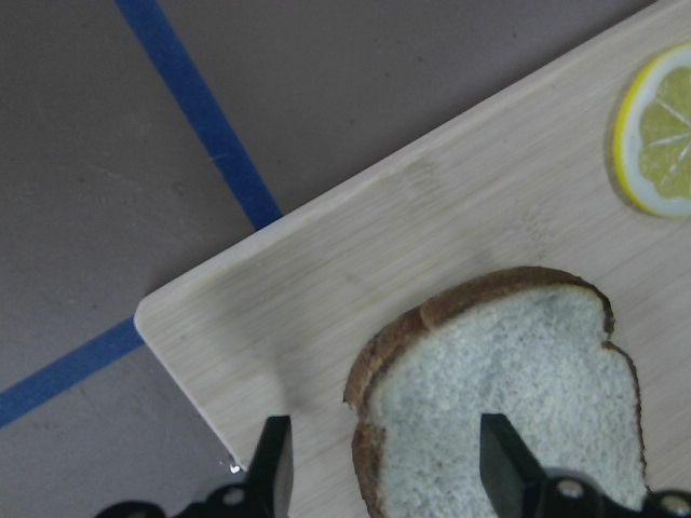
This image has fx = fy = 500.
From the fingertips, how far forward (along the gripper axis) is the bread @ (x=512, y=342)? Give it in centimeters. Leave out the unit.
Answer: 0.6
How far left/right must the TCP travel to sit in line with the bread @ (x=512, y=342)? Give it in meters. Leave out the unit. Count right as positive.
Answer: +0.041
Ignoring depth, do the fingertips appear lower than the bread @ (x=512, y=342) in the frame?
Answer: yes
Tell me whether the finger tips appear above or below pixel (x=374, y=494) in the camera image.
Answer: above
